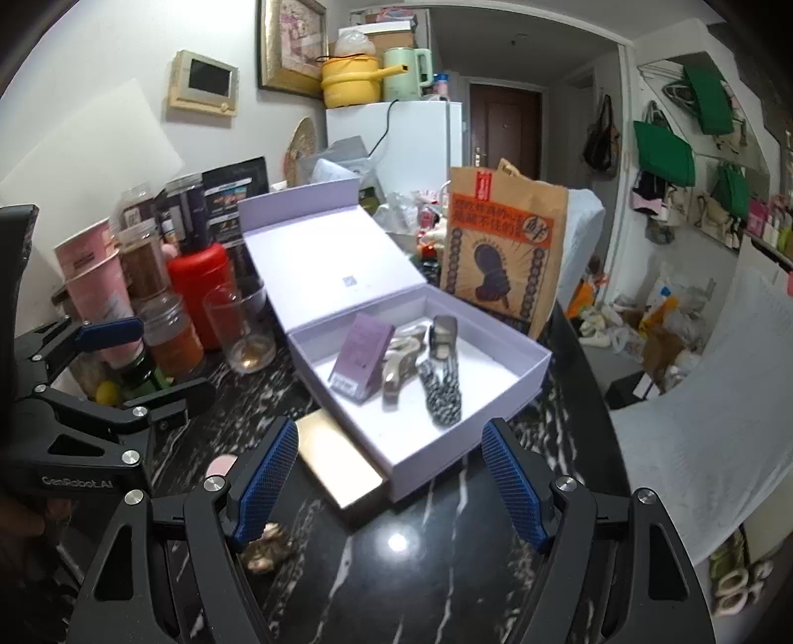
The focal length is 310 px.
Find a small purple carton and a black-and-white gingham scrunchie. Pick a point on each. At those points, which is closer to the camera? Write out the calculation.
Small purple carton: at (356, 374), depth ~ 33.5 cm
Black-and-white gingham scrunchie: at (444, 401), depth ~ 30.4 cm
Depths: 30.4 < 33.5
Closer to the camera: black-and-white gingham scrunchie
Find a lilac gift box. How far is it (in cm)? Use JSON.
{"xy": [326, 264], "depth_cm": 42.8}
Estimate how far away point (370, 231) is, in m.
0.493
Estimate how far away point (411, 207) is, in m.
0.591
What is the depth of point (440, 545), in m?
0.203
